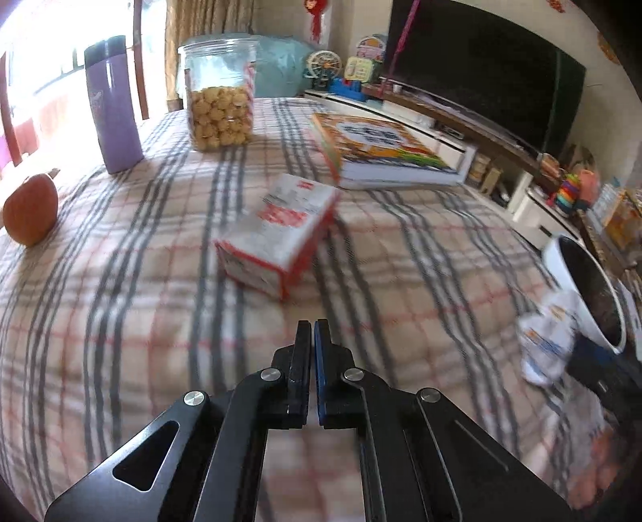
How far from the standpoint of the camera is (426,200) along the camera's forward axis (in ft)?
0.769

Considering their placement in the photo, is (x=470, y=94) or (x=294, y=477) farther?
(x=470, y=94)

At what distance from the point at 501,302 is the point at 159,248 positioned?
27.3 cm

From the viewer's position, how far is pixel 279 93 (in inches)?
55.13

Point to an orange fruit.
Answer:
(30, 209)

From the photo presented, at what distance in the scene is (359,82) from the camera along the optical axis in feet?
4.174

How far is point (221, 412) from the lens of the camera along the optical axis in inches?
2.50

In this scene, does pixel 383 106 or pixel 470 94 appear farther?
pixel 383 106

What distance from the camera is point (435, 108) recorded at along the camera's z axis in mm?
1053

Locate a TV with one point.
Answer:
[482,60]

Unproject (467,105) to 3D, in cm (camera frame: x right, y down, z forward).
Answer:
(91.0, -90.7, 98.4)

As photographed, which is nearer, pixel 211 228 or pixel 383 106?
pixel 211 228

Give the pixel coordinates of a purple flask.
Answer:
[114, 105]

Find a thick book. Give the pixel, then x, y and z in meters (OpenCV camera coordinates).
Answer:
(385,149), at (0.093, -0.139, 0.267)

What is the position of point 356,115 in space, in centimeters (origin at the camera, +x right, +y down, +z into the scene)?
(30.1, -93.6, 133.6)

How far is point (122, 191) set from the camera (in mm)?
218

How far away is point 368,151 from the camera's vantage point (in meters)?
0.252

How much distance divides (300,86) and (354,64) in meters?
0.417

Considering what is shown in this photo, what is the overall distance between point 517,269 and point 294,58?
6.103 ft

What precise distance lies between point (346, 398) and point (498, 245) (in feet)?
0.744

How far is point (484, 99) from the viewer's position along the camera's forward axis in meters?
0.884
